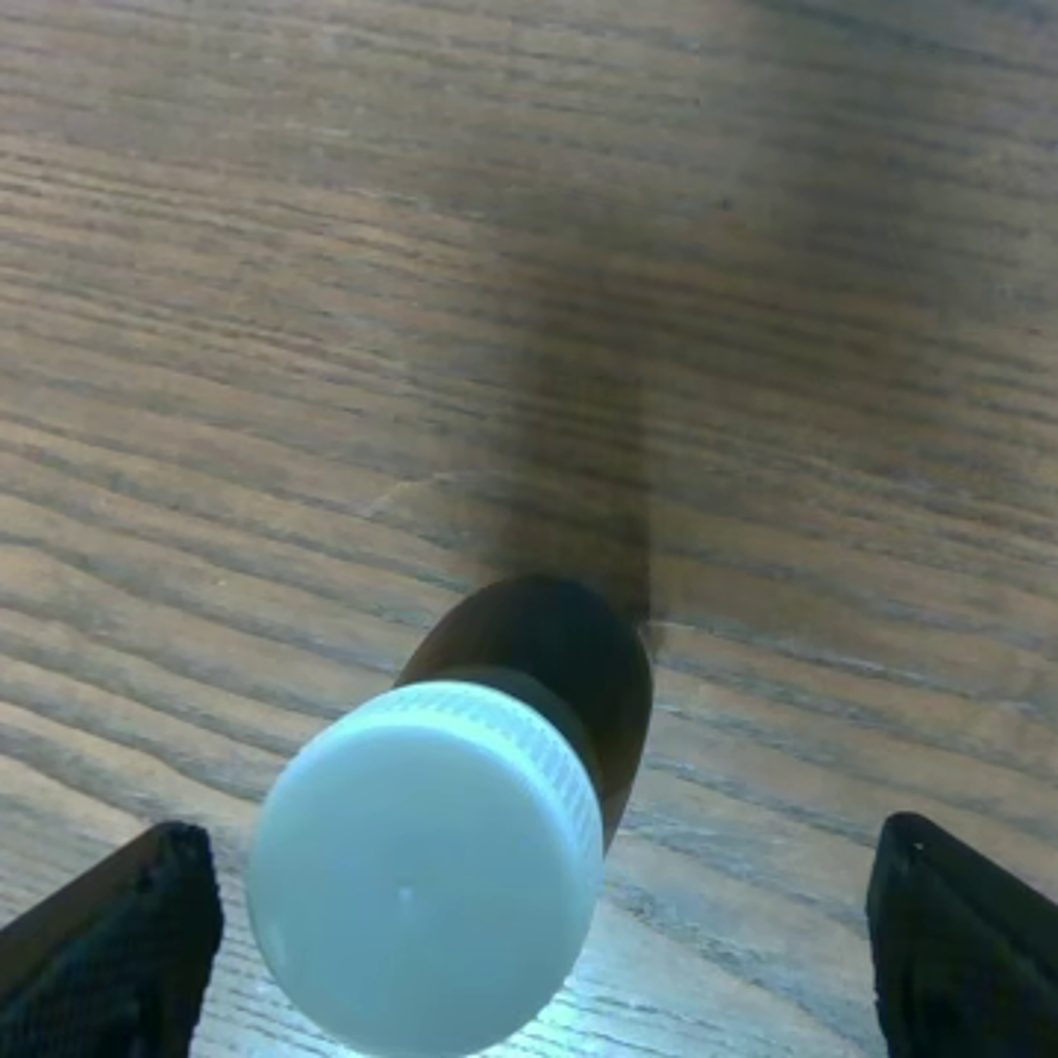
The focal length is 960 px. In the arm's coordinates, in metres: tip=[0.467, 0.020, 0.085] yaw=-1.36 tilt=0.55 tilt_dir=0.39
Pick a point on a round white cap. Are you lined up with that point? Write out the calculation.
Round white cap: at (424, 886)
Spot straight below the gripper: (508, 869)
Error right in the picture ~ -0.004 m
Error up in the picture ~ 0.003 m
Picture right, in the arm's axes = (cos(yaw), sin(yaw)) = (cos(-1.36), sin(-1.36)) = (0.209, -0.978)
Picture up, in the arm's axes = (-sin(yaw), cos(yaw)) = (0.978, 0.209)
Move = error right * picture right + error up * picture up = -0.004 * (0.209, -0.978) + 0.003 * (0.978, 0.209) = (0.002, 0.005) m
Target = tip + move = (0.467, 0.020) + (0.002, 0.005) = (0.469, 0.025) m
Length of the move = sqrt(0.002**2 + 0.005**2) = 0.005 m
Lined up (within 0.02 m)? 0.005 < 0.02, so yes
